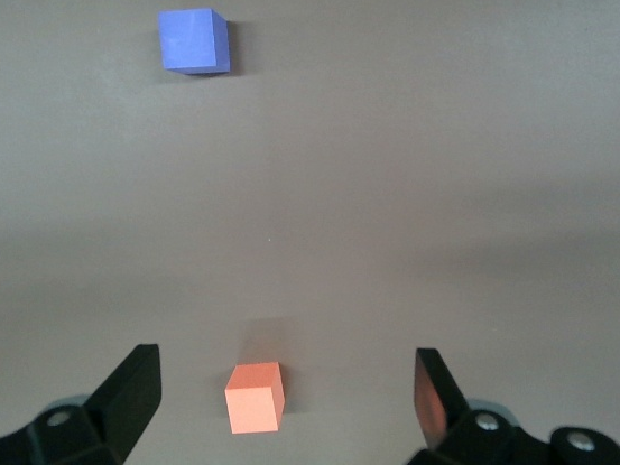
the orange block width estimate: 3.0 inches
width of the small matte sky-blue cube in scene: 2.9 inches
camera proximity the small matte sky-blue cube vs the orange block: the small matte sky-blue cube
